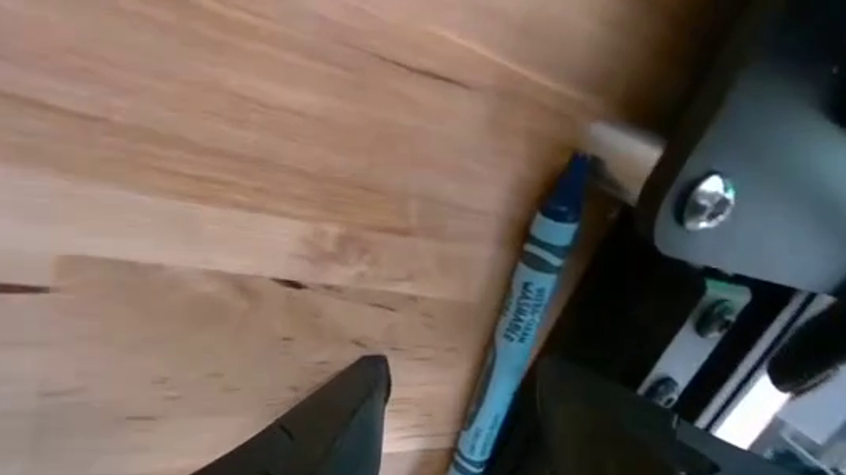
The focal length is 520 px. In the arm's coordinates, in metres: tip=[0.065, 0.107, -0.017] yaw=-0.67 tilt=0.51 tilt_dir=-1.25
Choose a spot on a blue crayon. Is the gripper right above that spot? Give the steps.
Blue crayon: pixel (524, 325)
Where the gripper would land: (452, 354)
Gap right in the picture ~ 0.016 m
Gap up in the picture ~ 0.006 m
Picture right, in the arm's axes = (cos(yaw), sin(yaw)) = (cos(-0.67), sin(-0.67)) = (0.784, -0.621)
Picture up, in the arm's axes = (-sin(yaw), cos(yaw)) = (0.621, 0.784)
Move = gap right * picture right + gap up * picture up = 0.016 * (0.784, -0.621) + 0.006 * (0.621, 0.784) = (0.016, -0.005) m
Target = tip + move = (0.065, 0.107) + (0.016, -0.005) = (0.081, 0.102) m
Length of the move = sqrt(0.016**2 + (-0.005)**2) = 0.017 m
Lined up (within 0.02 m)? 0.017 < 0.02, so yes
